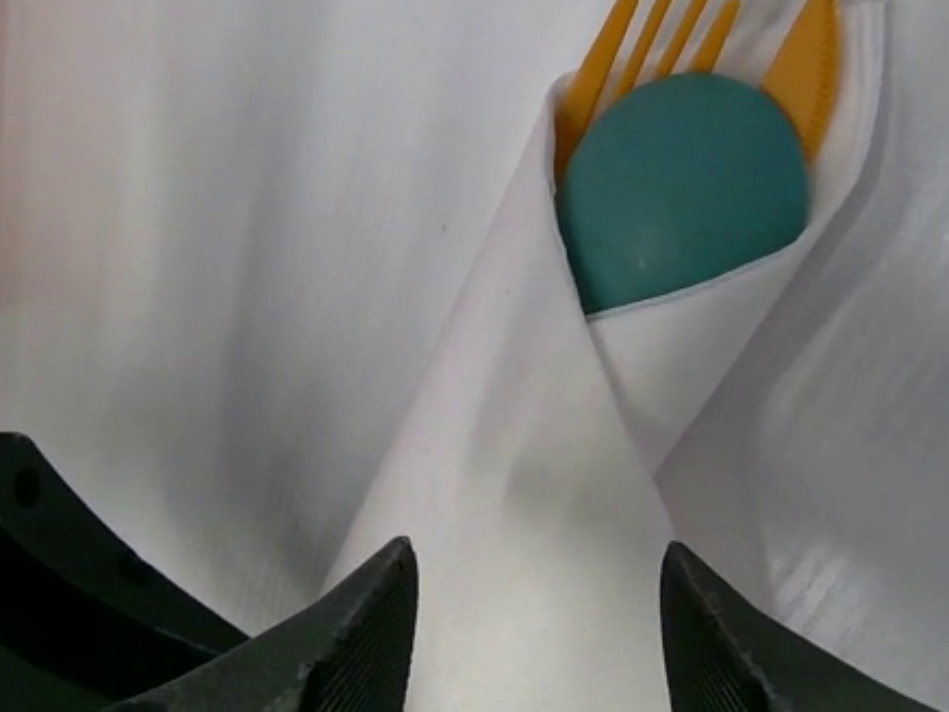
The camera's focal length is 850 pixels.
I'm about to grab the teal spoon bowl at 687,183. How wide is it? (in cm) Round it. 4 cm
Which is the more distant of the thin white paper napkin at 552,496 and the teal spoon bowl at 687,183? the thin white paper napkin
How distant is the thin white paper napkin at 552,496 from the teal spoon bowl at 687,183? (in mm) 74 mm
